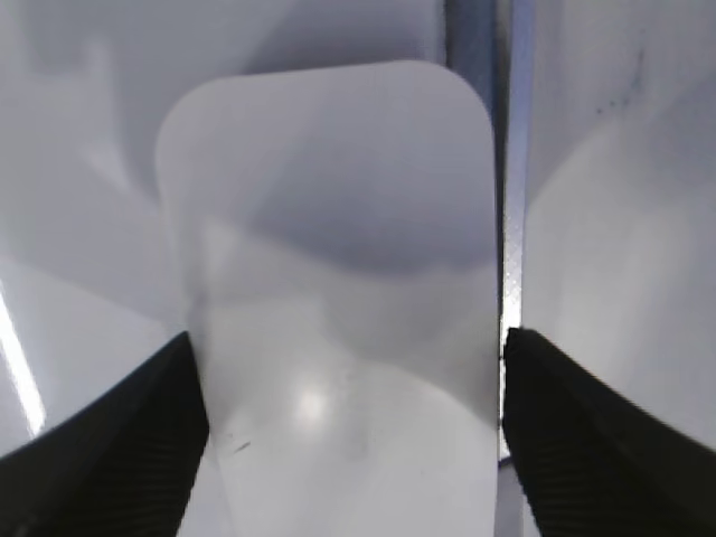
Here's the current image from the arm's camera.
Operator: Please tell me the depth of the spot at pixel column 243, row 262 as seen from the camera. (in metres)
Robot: 0.109 m
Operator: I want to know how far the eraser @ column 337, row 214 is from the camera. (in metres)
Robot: 0.107 m
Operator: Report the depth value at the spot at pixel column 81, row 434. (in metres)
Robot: 0.081 m
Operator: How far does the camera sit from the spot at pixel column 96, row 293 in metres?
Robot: 0.142 m
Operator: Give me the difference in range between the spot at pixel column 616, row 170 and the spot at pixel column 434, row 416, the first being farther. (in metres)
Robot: 0.023 m
